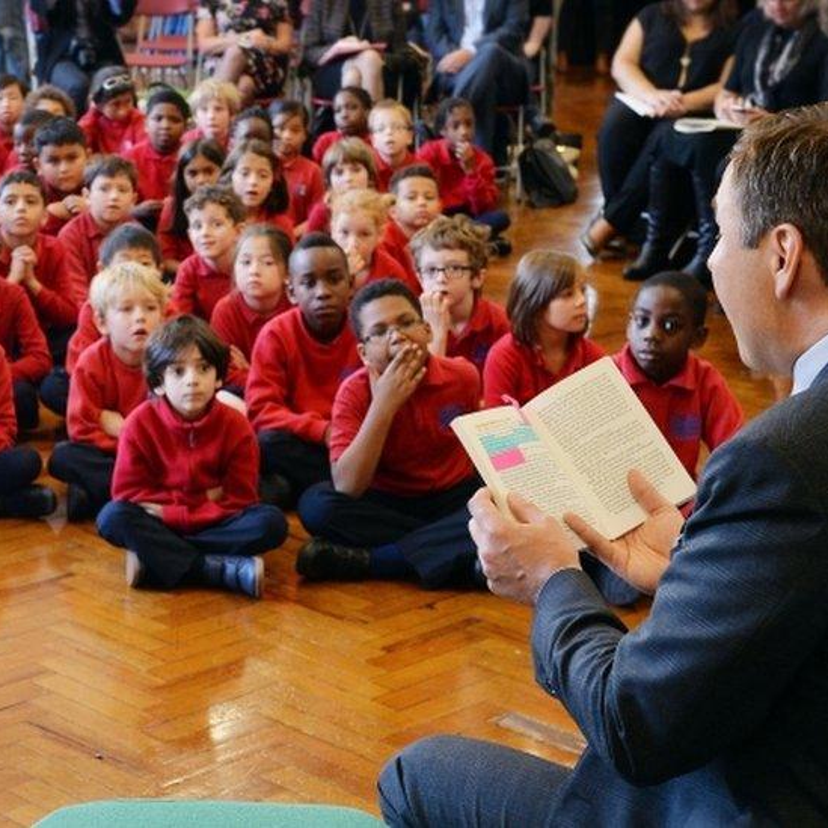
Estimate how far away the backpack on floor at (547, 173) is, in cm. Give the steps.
Edge pixels: (546, 139), (546, 207)
Physical span ≈ 29.6 cm
Apparent span = 207 - 139 = 68 px
Focal length ≈ 1760 px
Distance from the camera = focal length * physical span / apparent span = 1760 * 29.6 / 68 = 766.1 cm
